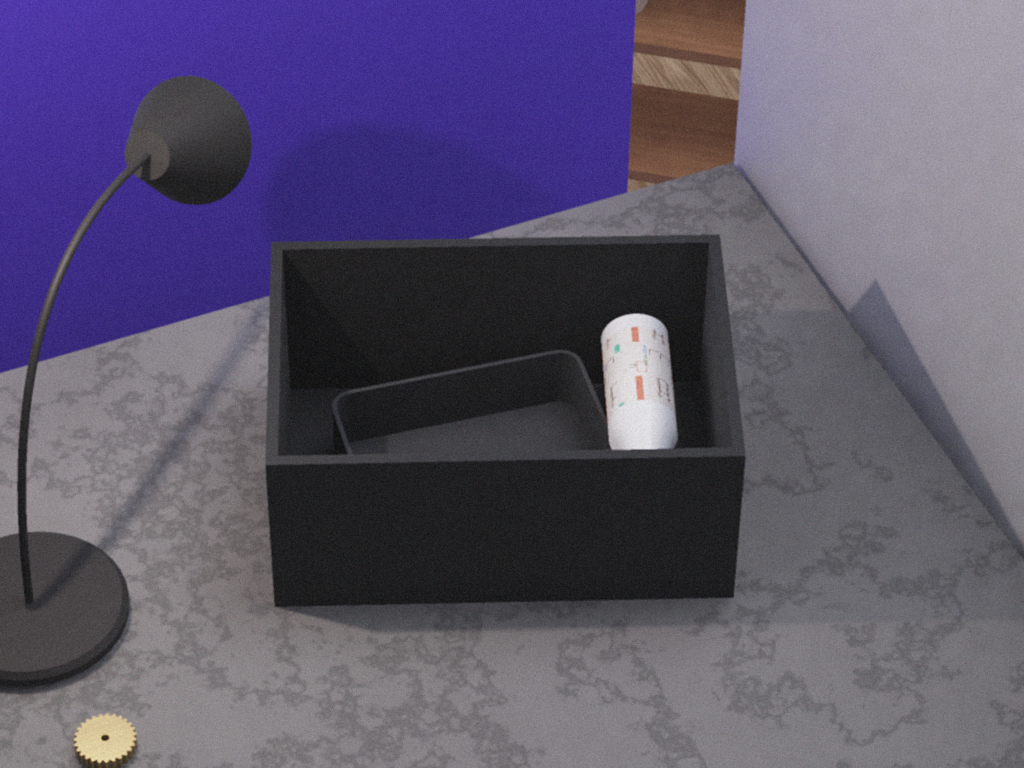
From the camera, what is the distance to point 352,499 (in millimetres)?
2616

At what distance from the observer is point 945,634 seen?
269.0 cm

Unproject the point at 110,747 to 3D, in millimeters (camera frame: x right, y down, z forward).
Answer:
(-317, 287, 2585)

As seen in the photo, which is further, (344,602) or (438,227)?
(438,227)

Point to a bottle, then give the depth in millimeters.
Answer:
(638, 384), 2733 millimeters

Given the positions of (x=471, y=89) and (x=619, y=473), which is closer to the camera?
(x=619, y=473)

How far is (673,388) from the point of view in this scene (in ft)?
9.46

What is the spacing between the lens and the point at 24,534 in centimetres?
263.0

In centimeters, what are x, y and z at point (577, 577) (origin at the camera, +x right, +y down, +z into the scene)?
(5.4, 15.9, 269.2)

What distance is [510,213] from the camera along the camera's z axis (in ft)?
11.09

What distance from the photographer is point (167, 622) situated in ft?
8.83

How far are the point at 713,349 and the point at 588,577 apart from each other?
0.22 meters

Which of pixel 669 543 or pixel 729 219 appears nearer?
pixel 669 543

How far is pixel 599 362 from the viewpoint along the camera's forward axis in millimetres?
2869

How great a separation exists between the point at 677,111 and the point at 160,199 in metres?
0.97

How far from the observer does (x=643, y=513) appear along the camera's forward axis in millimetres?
2639

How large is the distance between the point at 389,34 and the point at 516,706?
0.80 m

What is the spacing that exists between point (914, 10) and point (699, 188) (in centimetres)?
45.4
